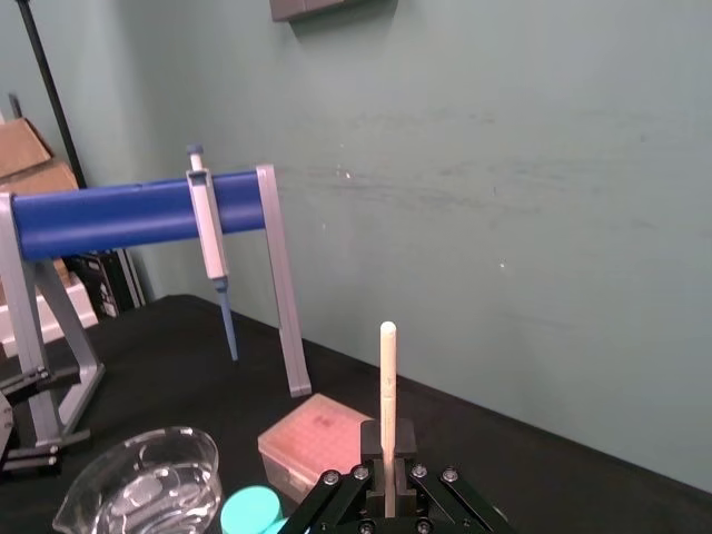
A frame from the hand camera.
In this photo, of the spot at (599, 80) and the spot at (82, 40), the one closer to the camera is the spot at (599, 80).
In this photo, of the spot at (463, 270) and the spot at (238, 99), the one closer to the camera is the spot at (463, 270).
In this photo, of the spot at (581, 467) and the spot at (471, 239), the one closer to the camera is the spot at (581, 467).
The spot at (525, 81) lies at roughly 611 mm from the camera.
